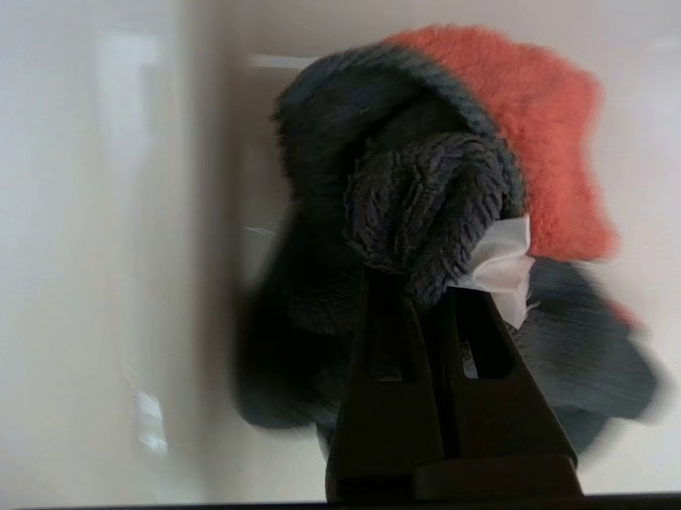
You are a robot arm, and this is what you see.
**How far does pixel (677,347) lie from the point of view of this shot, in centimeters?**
It's about 16.5 centimeters away.

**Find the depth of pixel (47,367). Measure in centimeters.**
Approximately 17.5 centimeters.

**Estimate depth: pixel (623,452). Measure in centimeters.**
I'd estimate 17.7 centimeters.

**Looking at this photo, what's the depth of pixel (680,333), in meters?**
It's roughly 0.163 meters from the lens.

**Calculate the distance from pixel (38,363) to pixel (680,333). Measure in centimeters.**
About 24.1 centimeters apart.

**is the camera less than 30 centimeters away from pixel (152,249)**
yep

